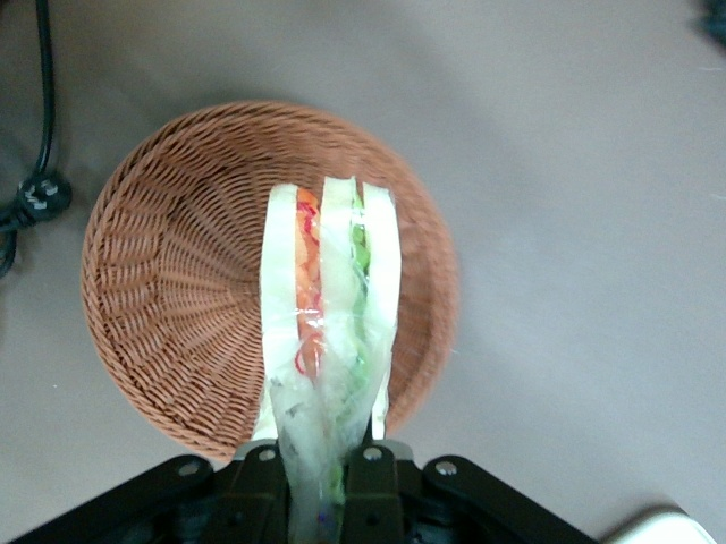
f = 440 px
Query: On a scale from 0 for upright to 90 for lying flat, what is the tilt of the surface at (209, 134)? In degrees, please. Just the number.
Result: 30
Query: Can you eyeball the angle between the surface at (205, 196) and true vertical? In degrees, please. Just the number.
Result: 82
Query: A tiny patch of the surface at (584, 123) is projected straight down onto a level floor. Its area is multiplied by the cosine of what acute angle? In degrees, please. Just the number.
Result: 0
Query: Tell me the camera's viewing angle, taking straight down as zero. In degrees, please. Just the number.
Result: 11
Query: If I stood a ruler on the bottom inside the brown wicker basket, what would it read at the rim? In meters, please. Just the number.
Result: 0.05
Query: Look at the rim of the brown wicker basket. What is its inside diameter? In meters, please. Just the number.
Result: 0.27
